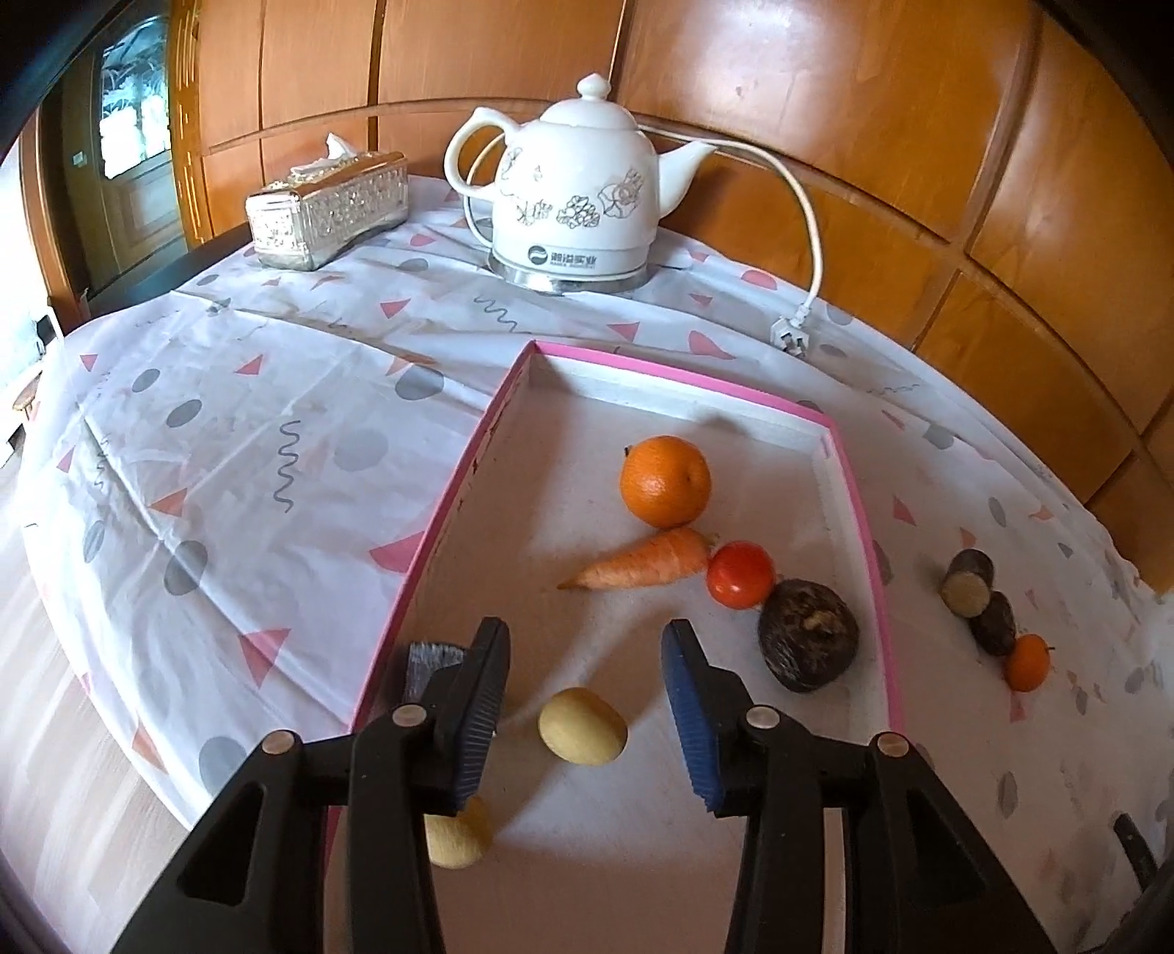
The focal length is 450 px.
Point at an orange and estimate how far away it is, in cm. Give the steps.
Location: (666, 472)
Opposite edges: (621, 493), (708, 471)
Span in the image = √((708 − 621)² + (493 − 471)²) = 90 px
Actual span ≈ 3.9 cm
Distance from the camera = focal length × actual span ÷ span in the image = 450 × 3.9 ÷ 90 = 19.5 cm
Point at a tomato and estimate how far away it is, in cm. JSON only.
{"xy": [739, 577], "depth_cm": 17.0}
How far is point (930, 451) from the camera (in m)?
0.285
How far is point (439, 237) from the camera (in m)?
0.400
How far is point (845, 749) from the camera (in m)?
0.066
